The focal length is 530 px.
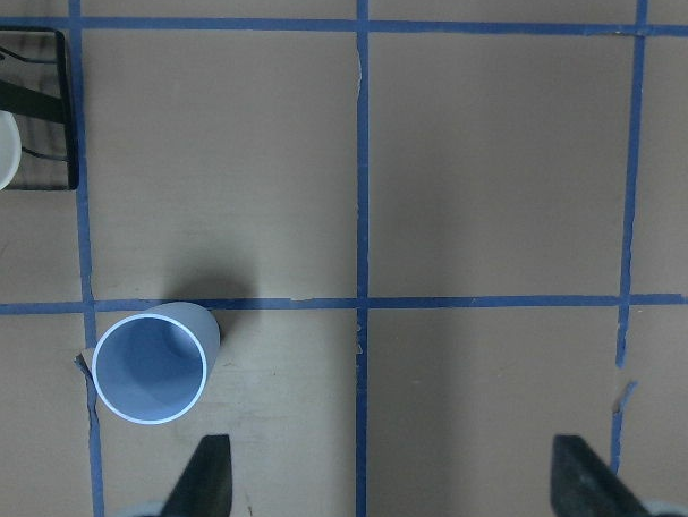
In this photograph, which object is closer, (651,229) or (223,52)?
(223,52)

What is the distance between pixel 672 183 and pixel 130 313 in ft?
1.639

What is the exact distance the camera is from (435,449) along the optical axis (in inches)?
19.28

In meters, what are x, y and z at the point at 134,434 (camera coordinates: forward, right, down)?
(0.479, -0.191, 0.161)

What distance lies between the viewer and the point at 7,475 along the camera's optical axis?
477mm

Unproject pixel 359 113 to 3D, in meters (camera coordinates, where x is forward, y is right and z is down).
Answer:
(0.456, 0.014, -0.125)

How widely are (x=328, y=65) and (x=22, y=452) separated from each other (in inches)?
17.39

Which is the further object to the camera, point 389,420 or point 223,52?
point 389,420

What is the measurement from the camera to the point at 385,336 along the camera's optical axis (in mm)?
477

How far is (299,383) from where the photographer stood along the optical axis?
1.571 feet

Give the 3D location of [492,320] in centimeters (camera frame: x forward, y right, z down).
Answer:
(47.9, 13.5, 5.6)

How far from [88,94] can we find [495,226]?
369mm

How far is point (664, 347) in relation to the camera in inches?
19.19

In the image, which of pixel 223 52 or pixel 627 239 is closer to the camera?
pixel 223 52

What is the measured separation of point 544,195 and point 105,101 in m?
0.390

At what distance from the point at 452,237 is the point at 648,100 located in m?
0.211

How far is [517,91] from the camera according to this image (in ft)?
1.505

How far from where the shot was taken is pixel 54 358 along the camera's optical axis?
0.469 meters

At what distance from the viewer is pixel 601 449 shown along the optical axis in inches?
19.50

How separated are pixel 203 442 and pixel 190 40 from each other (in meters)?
0.394

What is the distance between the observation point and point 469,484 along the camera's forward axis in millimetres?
494
